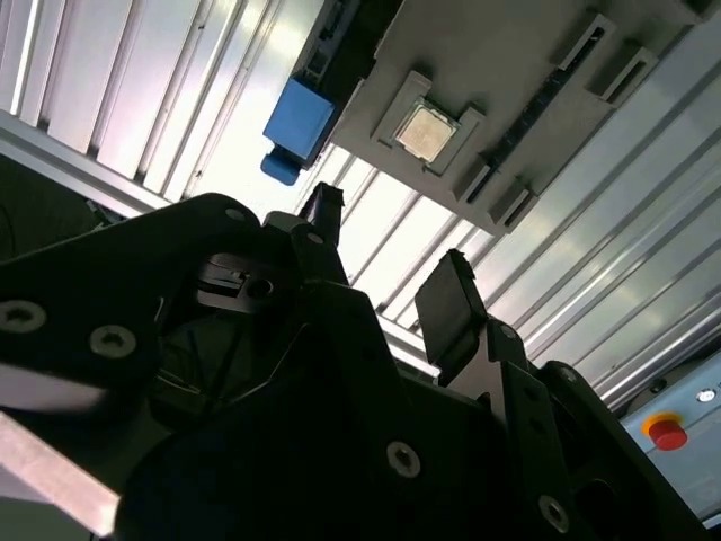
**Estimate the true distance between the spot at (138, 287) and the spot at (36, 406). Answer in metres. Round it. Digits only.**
0.02

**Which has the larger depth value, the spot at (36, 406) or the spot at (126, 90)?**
spot at (126, 90)

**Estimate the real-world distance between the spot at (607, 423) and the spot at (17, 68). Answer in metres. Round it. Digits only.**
0.43

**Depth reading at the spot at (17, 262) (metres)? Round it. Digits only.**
0.07

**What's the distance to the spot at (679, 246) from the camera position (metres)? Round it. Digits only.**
0.38

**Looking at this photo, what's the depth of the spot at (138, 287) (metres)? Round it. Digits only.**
0.08

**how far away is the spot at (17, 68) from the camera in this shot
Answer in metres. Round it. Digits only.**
0.33

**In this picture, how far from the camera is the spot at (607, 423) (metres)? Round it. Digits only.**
0.11

